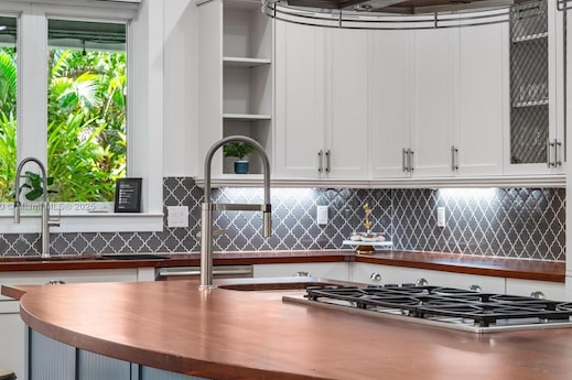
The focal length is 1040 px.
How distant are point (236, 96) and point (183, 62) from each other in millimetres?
367

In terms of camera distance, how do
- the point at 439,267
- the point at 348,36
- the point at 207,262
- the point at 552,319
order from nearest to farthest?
the point at 552,319 → the point at 207,262 → the point at 439,267 → the point at 348,36

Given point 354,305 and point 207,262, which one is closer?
point 354,305

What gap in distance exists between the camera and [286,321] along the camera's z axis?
8.84 feet

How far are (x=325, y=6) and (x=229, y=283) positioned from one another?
1.17 meters

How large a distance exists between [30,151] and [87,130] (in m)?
0.36

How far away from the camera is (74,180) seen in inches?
237

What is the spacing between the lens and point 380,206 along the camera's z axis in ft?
21.6

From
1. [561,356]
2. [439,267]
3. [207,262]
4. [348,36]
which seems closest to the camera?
[561,356]

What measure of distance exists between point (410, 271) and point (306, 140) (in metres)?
1.09

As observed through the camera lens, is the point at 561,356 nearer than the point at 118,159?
Yes

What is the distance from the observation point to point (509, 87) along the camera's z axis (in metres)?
5.13

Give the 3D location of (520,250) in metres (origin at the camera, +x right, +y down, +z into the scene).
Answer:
(1.24, 0.32, 5.49)

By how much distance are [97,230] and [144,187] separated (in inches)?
15.5

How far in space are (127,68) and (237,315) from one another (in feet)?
11.7

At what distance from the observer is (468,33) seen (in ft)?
17.7

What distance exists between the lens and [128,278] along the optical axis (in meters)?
5.34

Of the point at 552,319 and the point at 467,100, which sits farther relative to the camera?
the point at 467,100

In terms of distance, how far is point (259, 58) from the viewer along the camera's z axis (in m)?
6.01

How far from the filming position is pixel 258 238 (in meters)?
6.22

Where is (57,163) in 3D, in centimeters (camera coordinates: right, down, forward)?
(-131, -15, 599)

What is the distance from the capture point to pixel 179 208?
19.8 feet

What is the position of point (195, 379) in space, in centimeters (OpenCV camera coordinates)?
(-23, 47, 260)
